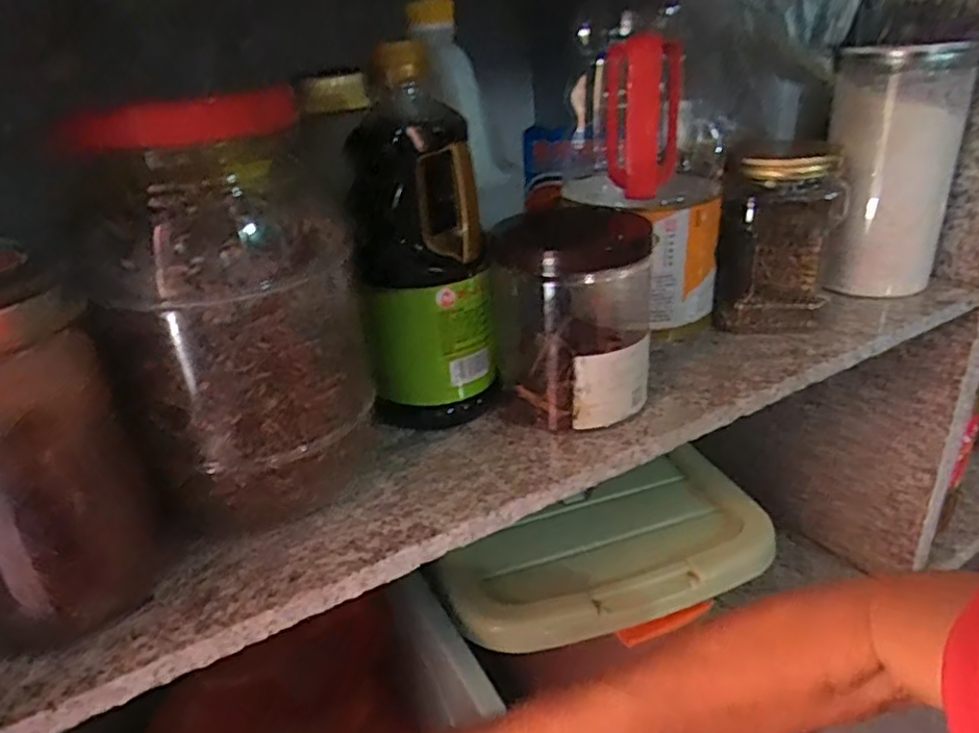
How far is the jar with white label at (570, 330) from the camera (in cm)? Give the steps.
Opposite edges: (574, 203), (574, 430)
Physical span ≈ 14.6 cm
Span in the image = 430 - 203 = 227 px
Focal length ≈ 670 px
Depth = focal length × physical span / span in the image = 670 × 14.6 / 227 = 43.1 cm
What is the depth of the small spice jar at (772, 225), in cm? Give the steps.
Opposite edges: (789, 142), (773, 331)
Physical span ≈ 14.8 cm
Span in the image = √((789 - 773)² + (331 - 142)²) = 190 px
Depth = focal length × physical span / span in the image = 670 × 14.8 / 190 = 52.2 cm
